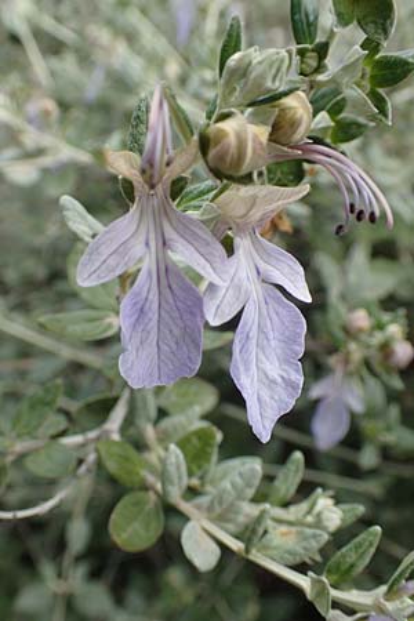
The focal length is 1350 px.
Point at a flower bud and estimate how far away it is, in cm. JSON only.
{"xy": [233, 146], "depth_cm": 12.2}
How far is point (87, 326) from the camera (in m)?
0.175
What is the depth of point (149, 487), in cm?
17.5
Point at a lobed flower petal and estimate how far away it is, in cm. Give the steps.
Location: (268, 358)
Endpoints: (265, 440), (271, 286)
Span in the image = sqrt((271 - 265)^2 + (440 - 286)^2) = 154 px
Actual span ≈ 1.5 cm
Distance = focal length * actual span / span in the image = 1350 * 1.5 / 154 = 13.1 cm
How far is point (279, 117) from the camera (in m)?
0.129
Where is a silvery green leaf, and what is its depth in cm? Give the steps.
Location: (82, 324)
Endpoints: (37, 320), (117, 324)
Span in the image = sqrt((117 - 37)^2 + (324 - 320)^2) = 80 px
Actual span ≈ 1.0 cm
Distance = focal length * actual span / span in the image = 1350 * 1.0 / 80 = 16.9 cm
